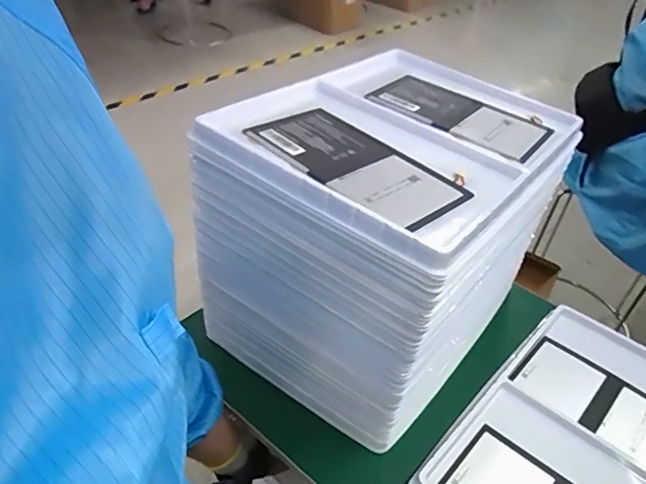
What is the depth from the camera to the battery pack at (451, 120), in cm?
50.2
